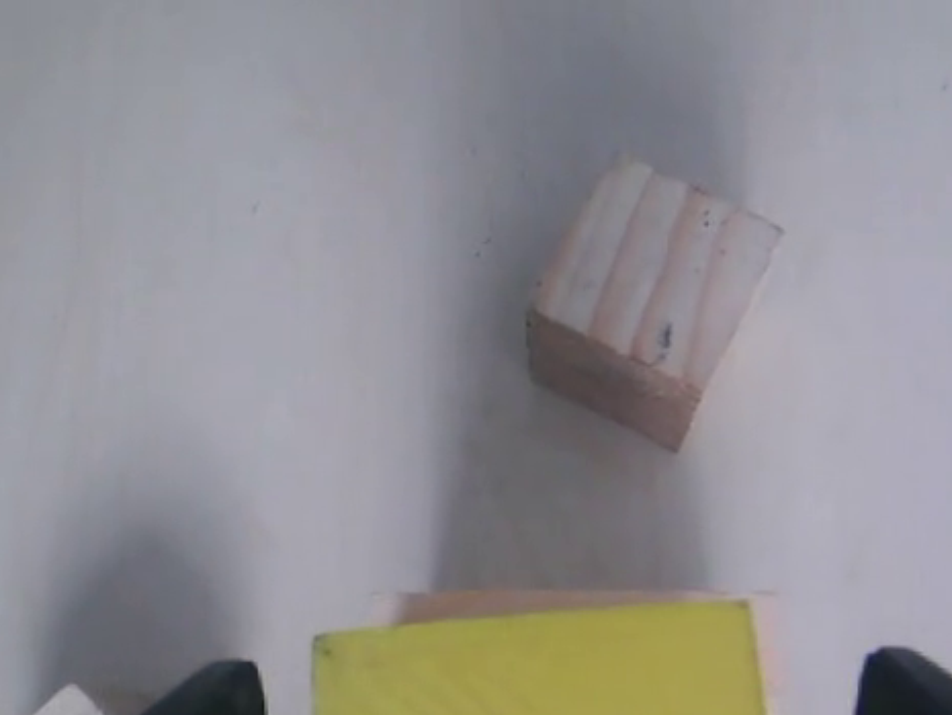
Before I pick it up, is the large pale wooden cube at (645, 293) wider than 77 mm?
No.
